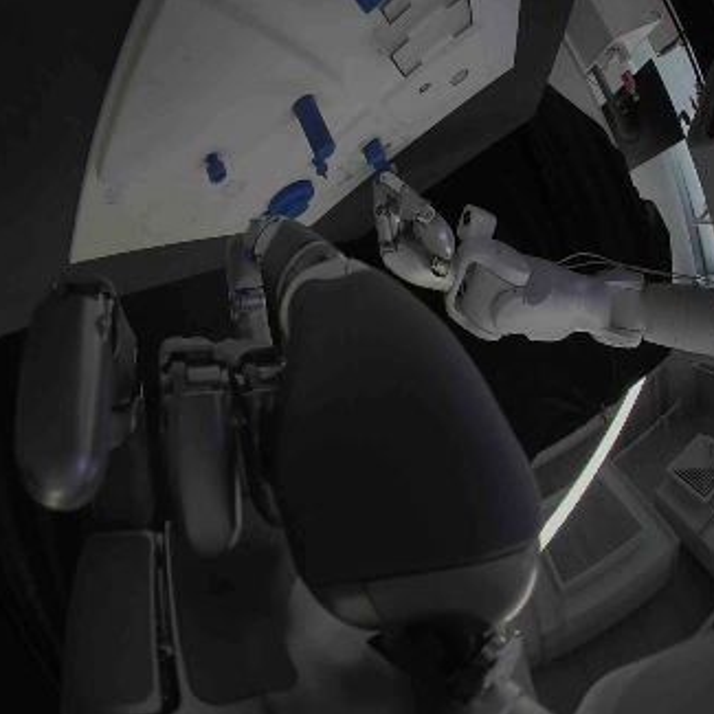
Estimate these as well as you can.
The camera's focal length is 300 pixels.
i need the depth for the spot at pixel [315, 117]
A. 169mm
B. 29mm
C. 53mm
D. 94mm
A
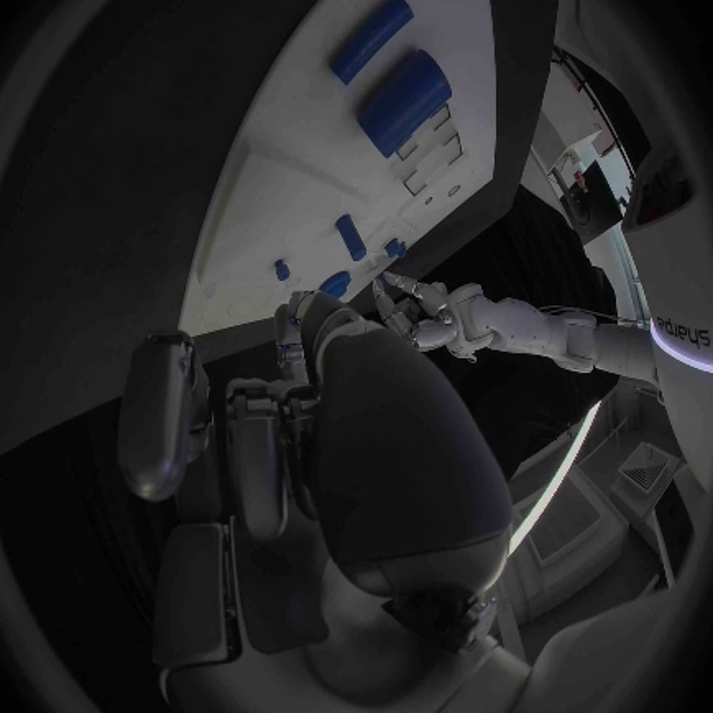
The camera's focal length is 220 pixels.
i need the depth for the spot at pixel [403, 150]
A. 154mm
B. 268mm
A
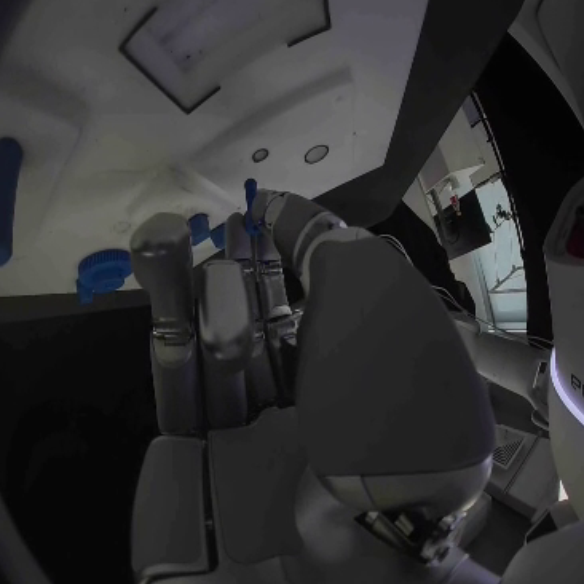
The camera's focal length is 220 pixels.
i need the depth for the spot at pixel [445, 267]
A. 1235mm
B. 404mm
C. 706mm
A
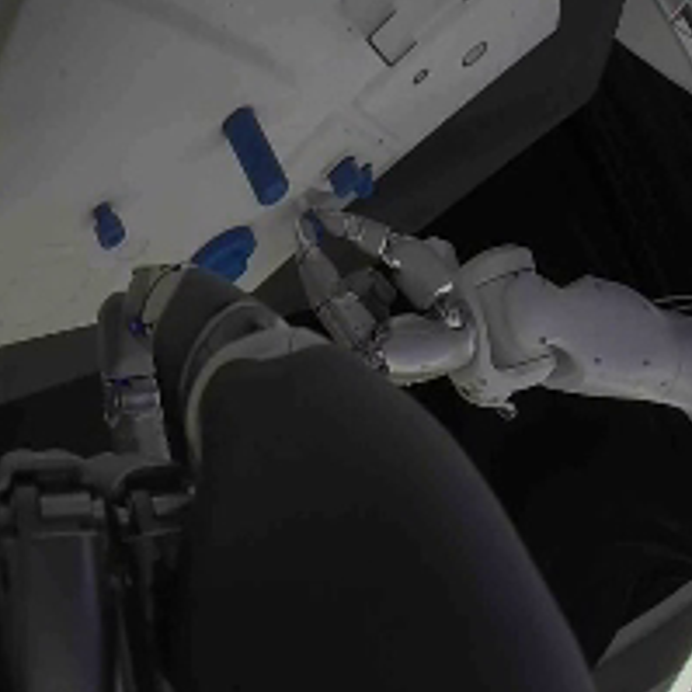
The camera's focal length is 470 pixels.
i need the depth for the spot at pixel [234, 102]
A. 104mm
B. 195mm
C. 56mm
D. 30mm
B
